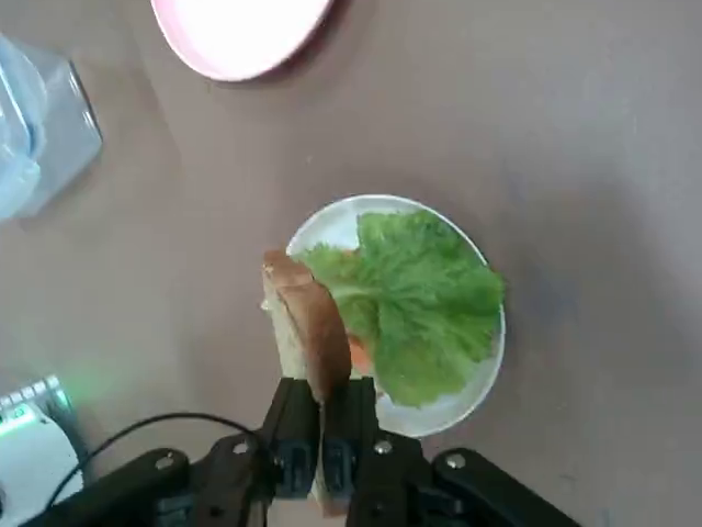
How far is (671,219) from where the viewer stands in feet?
0.796

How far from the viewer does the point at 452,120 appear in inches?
11.43

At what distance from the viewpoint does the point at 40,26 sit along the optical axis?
0.482 m

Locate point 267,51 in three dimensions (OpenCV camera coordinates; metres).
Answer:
(-0.070, -0.173, 0.336)

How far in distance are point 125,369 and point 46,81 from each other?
32.1 centimetres

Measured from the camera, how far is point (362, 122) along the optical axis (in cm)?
32.1

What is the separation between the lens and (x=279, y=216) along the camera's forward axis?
36.9cm

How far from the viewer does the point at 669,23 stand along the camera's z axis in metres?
0.230

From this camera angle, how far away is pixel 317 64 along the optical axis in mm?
331

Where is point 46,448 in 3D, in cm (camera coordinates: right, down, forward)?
(-42.7, 25.0, 58.3)

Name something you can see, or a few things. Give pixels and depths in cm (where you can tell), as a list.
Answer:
- toasted bread slice (309, 318)
- white plate (330, 227): 33.0 cm

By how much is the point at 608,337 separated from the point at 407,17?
253mm

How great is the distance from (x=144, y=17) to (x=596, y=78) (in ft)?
1.324

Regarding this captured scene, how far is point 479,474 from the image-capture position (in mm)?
93

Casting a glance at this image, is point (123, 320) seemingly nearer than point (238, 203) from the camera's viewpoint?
No

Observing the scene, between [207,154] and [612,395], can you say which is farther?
[207,154]

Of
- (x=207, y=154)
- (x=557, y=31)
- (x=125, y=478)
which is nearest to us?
(x=125, y=478)

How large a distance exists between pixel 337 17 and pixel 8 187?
1.235ft
